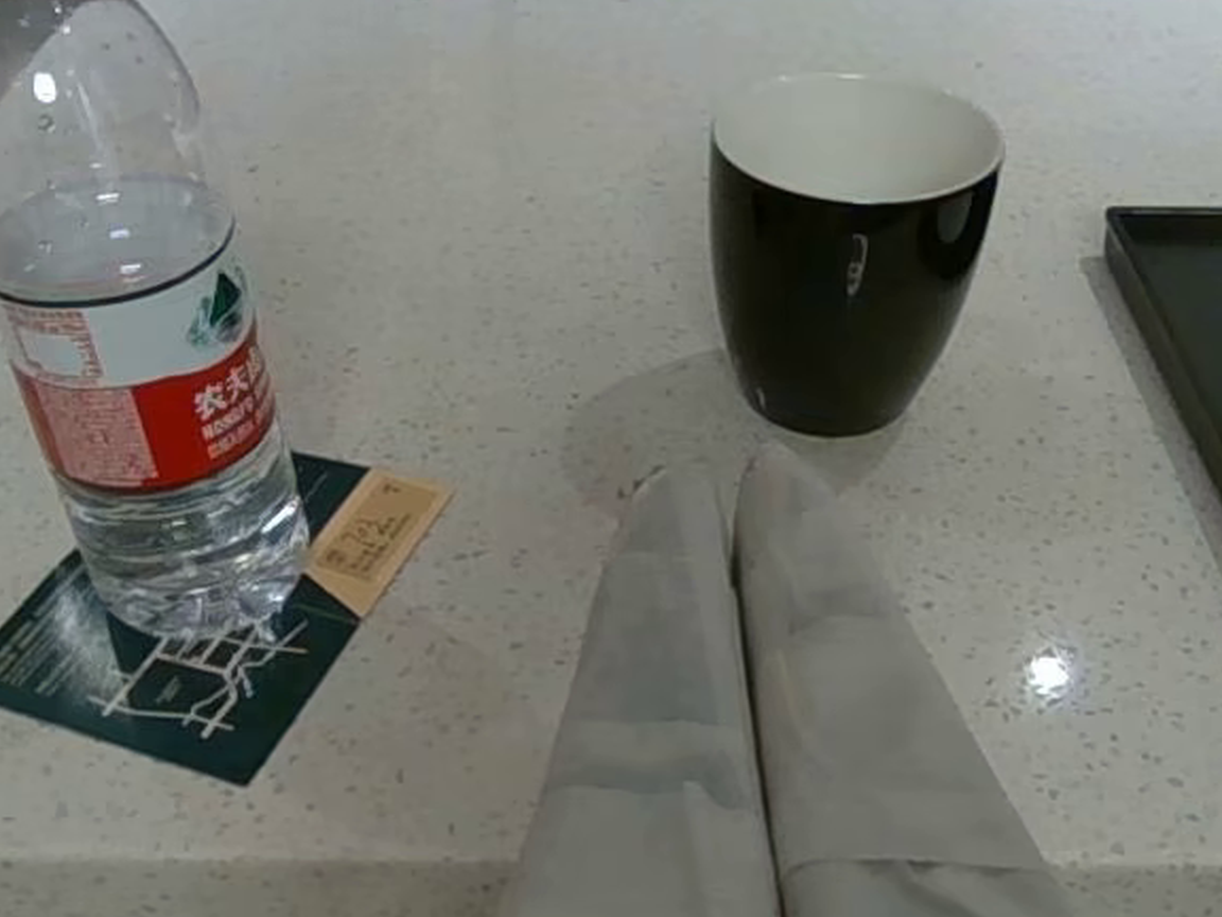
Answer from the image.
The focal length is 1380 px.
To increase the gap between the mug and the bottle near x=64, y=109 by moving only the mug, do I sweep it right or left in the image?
Right.

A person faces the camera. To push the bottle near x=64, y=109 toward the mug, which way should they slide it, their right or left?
Left.

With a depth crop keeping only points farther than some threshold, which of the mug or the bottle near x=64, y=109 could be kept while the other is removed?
The mug.

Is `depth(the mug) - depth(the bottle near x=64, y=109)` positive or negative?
Positive.

